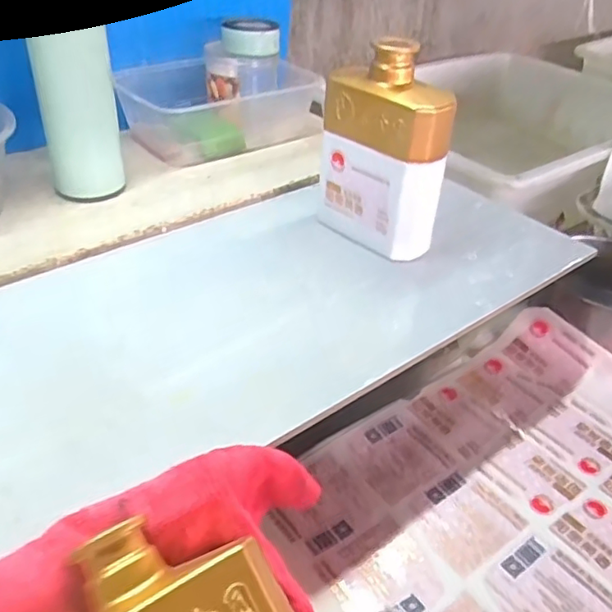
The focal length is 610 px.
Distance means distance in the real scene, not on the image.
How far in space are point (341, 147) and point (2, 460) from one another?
1.472ft

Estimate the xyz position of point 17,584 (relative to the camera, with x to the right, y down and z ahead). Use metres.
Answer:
(-0.119, 0.115, 0.253)

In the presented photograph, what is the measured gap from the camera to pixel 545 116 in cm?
105.9

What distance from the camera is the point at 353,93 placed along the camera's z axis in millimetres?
487

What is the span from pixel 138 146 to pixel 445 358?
0.397m

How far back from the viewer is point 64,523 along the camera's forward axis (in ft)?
0.930

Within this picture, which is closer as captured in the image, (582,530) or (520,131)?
(582,530)

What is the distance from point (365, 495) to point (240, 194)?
0.301 meters

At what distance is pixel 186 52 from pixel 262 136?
0.422ft

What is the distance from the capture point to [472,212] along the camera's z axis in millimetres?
604

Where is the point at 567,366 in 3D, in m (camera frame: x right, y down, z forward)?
(0.254, 0.059, 0.594)

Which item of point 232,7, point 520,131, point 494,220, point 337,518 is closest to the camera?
point 337,518

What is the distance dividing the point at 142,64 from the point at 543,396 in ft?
1.813

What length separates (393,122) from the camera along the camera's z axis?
470mm

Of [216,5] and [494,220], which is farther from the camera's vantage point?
[216,5]

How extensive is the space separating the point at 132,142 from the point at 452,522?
0.499 metres

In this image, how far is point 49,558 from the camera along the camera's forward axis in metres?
0.265

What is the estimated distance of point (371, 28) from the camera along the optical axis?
35.46 inches

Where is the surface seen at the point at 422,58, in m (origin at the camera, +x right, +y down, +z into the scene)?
(0.195, -0.414, 1.024)

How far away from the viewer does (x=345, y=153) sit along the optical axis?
0.515m

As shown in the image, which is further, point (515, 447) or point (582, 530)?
point (515, 447)

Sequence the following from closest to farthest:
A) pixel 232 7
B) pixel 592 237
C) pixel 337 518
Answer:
pixel 337 518 → pixel 592 237 → pixel 232 7

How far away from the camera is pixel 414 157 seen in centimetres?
47.3
